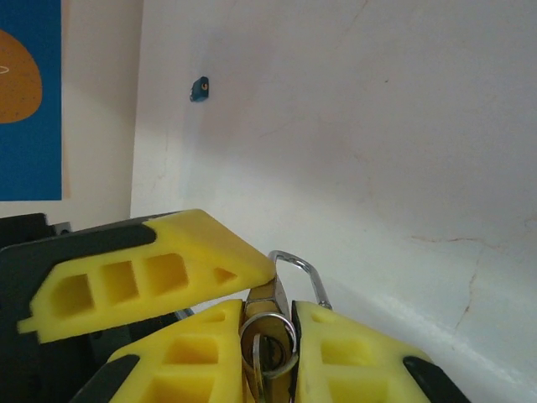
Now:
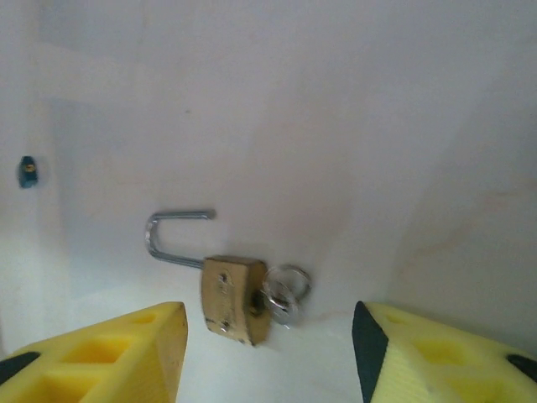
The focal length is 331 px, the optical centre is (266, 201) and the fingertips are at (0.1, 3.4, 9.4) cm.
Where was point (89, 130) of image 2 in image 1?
[279, 71]
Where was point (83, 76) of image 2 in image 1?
[285, 27]
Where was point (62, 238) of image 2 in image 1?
[222, 147]
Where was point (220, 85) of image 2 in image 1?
[423, 70]
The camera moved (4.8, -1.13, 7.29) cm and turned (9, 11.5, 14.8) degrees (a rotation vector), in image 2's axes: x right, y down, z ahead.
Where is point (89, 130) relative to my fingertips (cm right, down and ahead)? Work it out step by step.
Same point in image 1: (279, 71)
Lens distortion: small
Without the rotation = (279, 71) rotated by (-9, -11.5, -14.8) degrees = (187, 135)
Disparity in x = 187 - 89 = 98 px
Pixels from centre = 187 - 266 = -79 px
Depth = (focal length · move right - pixels from centre · move ahead) / disparity = (331 · 4.8 - (-79) · 7.29) / 98 = (1588.8 - (-575.91)) / 98 = 2164.71 / 98 = 22.1 cm
Right of the camera ≈ -12.0 cm
Down from the camera ≈ -4.8 cm
Offset = (right, down, depth) - fingertips = (-12.0, -4.8, 22.1) - (0.1, 3.4, 9.4) = (-12.1, -8.2, 12.7) cm
Between the fingers? no
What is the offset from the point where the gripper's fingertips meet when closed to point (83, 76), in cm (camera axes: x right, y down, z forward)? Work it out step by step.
Same point in image 1: (285, 27)
Lens distortion: small
Without the rotation = (285, 27) rotated by (-9, -11.5, -14.8) degrees = (183, 95)
Disparity in x = 183 - 83 = 100 px
Pixels from centre = 183 - 266 = -83 px
Depth = (focal length · move right - pixels from centre · move ahead) / disparity = (331 · 4.8 - (-83) · 7.29) / 100 = (1588.8 - (-605.07)) / 100 = 2193.87 / 100 = 21.9 cm
Right of the camera ≈ -12.2 cm
Down from the camera ≈ -8.4 cm
Offset = (right, down, depth) - fingertips = (-12.2, -8.4, 21.9) - (0.1, 3.4, 9.4) = (-12.3, -11.8, 12.5) cm
Between the fingers? no
